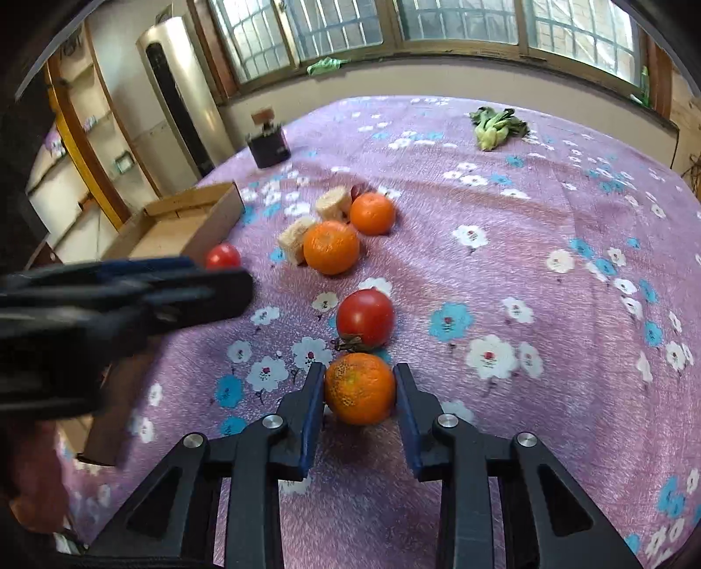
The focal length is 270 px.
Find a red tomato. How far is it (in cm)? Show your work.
Location: (365, 319)
Edges: (339, 305), (394, 326)
Size in pixels = √((394 − 339)² + (326 − 305)²) = 59 px
Actual size ≈ 2.9 cm
Depth = focal length × actual size / size in pixels = 270 × 2.9 / 59 = 13.3 cm
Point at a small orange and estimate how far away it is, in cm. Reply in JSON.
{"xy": [360, 389], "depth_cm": 10.3}
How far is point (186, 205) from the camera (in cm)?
28.5
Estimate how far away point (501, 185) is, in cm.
21.2
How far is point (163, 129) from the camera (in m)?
1.32
